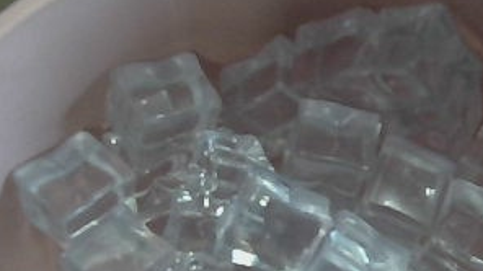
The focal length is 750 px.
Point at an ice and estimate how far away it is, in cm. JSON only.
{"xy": [77, 180], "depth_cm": 20.3}
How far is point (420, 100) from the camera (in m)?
0.19
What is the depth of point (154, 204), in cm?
20.6
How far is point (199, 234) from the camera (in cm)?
20.1
